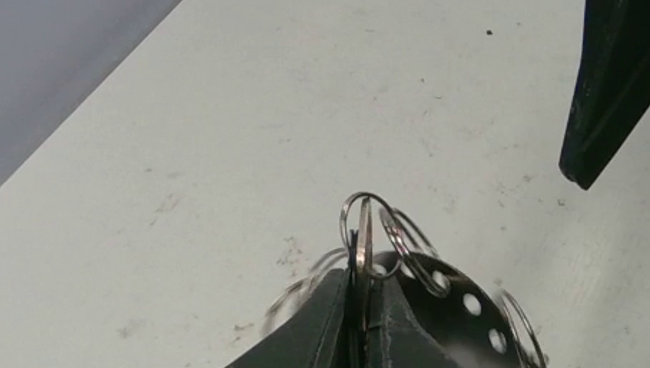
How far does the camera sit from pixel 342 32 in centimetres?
64.5

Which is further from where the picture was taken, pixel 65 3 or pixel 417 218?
pixel 65 3

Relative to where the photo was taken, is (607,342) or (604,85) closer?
(604,85)

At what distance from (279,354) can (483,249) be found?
359mm

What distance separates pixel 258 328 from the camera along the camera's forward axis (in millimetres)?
451

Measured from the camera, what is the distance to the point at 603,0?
6.93 inches

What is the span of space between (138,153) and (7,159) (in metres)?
0.172

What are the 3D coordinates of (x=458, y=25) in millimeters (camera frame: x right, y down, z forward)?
(130, -153, 594)

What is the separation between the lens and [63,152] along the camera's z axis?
0.666 metres

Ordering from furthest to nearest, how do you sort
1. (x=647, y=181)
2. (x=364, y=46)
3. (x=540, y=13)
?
(x=364, y=46)
(x=540, y=13)
(x=647, y=181)

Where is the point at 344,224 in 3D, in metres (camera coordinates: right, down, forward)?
(0.016, 0.030, 0.462)

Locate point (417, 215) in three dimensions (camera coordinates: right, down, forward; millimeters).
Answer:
(71, 24, 468)

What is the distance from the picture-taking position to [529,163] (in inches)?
18.29

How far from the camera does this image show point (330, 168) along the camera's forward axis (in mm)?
529

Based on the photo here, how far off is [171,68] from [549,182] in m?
0.436

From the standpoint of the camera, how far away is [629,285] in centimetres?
37.8

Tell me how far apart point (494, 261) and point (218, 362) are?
20.8 centimetres

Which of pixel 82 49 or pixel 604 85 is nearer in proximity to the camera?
pixel 604 85

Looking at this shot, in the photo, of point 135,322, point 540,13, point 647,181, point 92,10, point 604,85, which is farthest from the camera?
point 92,10

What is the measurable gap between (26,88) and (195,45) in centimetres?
18.6

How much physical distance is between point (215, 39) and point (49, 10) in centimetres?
17.7

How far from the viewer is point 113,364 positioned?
1.552 feet

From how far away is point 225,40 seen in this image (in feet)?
2.301
